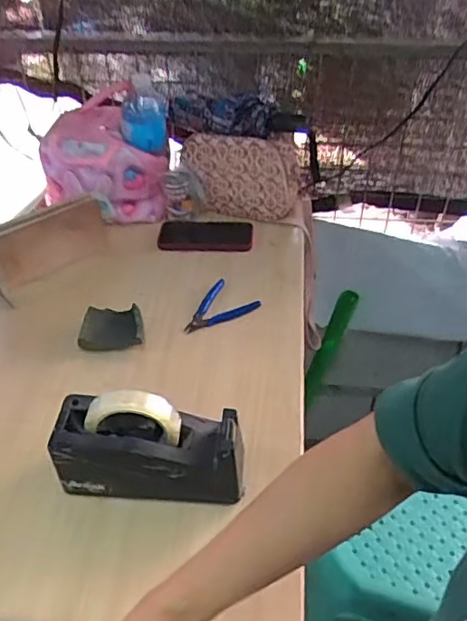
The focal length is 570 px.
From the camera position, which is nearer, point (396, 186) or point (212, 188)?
point (212, 188)

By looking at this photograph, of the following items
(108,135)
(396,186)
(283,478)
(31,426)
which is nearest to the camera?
(283,478)

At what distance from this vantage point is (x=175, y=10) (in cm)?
100.6

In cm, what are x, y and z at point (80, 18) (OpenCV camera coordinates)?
(-28.1, -53.6, 104.3)

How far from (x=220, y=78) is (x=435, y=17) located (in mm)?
422

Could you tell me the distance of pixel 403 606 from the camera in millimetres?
864

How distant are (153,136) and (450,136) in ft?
2.04

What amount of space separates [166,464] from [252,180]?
0.66 meters

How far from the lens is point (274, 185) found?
1124 mm

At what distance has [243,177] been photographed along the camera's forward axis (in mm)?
1116

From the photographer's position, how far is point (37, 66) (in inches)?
44.23

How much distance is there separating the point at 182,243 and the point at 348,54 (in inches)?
18.90

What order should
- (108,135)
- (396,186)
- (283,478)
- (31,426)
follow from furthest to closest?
(396,186) > (108,135) > (31,426) > (283,478)

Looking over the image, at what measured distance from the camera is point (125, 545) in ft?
2.13

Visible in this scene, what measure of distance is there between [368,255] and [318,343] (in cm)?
25.2

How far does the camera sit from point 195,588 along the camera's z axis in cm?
43.3

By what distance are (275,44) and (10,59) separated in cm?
52.0

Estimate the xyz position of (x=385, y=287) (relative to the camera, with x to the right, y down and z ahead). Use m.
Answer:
(0.357, -0.053, 1.357)

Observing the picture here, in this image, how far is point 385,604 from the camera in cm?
87.4

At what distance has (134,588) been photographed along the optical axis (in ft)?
1.98

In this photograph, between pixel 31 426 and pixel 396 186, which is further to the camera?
pixel 396 186

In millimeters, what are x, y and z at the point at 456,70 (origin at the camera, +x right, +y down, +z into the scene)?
(428, -461, 1110)

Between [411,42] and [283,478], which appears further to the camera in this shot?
[411,42]
